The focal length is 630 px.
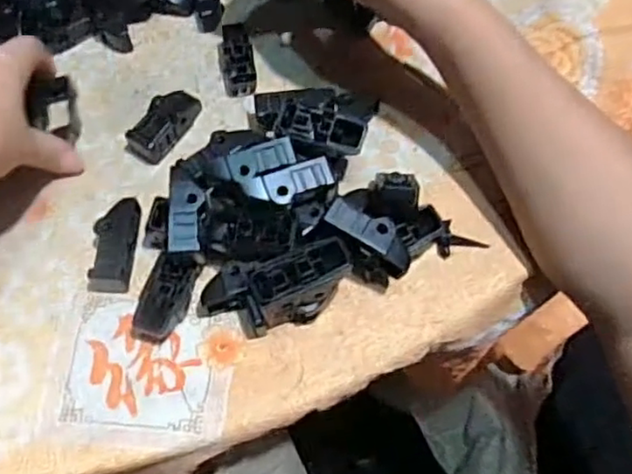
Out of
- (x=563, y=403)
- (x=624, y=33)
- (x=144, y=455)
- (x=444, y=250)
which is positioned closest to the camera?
(x=144, y=455)

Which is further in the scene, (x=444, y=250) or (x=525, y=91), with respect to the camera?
(x=444, y=250)

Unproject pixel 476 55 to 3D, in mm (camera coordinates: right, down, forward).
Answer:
(81, -93, 313)

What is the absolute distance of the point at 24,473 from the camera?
0.991 feet

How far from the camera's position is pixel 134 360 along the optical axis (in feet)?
1.068

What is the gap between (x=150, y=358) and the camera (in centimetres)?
32.6

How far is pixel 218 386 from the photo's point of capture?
0.322m

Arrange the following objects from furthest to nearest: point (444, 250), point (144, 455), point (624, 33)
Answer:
point (624, 33), point (444, 250), point (144, 455)

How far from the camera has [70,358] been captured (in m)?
0.326

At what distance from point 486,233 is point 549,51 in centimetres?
14.1

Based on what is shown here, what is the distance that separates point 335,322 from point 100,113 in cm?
19.7

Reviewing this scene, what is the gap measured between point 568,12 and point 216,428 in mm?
344

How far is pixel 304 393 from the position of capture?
324 mm

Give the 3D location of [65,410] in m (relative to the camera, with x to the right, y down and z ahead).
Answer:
(-0.125, 0.084, 0.314)

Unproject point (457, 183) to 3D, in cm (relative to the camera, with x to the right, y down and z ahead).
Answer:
(8.2, -3.3, 37.0)

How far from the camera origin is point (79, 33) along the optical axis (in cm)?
39.4

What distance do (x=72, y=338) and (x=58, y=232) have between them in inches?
2.47

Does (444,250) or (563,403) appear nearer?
(444,250)

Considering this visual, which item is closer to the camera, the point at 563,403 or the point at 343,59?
the point at 343,59

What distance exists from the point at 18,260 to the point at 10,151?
7.2cm

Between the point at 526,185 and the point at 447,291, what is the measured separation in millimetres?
69

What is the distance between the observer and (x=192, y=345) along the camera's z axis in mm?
331

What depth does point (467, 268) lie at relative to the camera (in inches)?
13.79
